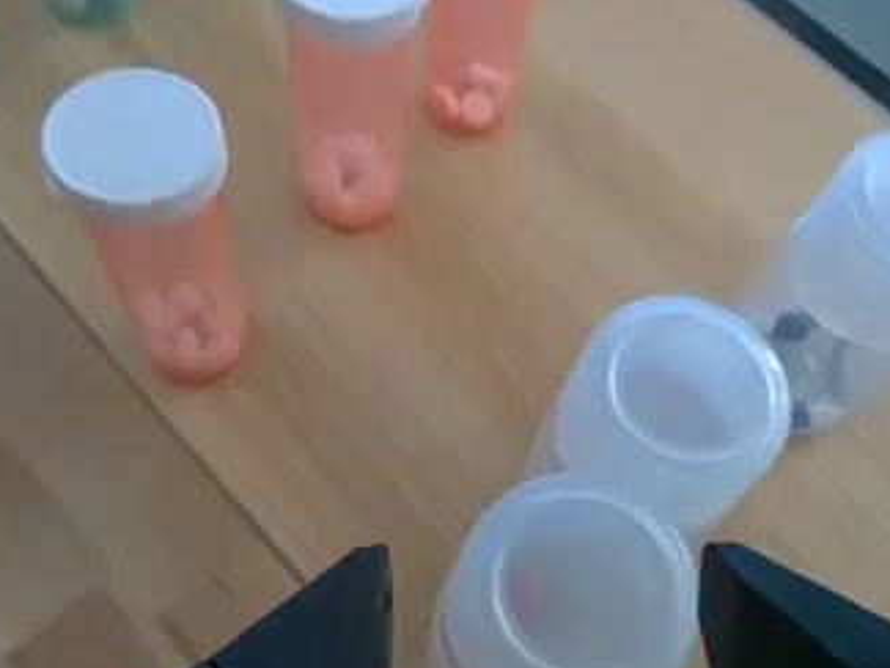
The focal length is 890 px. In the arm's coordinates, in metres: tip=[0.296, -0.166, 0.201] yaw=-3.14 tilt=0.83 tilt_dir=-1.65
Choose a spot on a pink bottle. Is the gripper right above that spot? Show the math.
Pink bottle: at (133, 125)
Going straight down, the gripper lands at: (562, 578)
Gap right in the picture ≈ -0.063 m
Gap up in the picture ≈ 0.067 m
Picture right, in the arm's axes = (cos(yaw), sin(yaw)) = (cos(-3.14), sin(-3.14)) = (-1.000, -0.002)
Picture up, in the arm's axes = (-sin(yaw), cos(yaw)) = (0.002, -1.000)
Move = gap right · picture right + gap up · picture up = -0.063 · (-1.000, -0.002) + 0.067 · (0.002, -1.000) = (0.063, -0.067) m
New position = tip + move = (0.296, -0.166) + (0.063, -0.067) = (0.359, -0.233) m
Distance to move = √(0.063² + (-0.067)²) = 0.092 m
Lined up (within 0.02 m)? 0.092 ≥ 0.02, so no
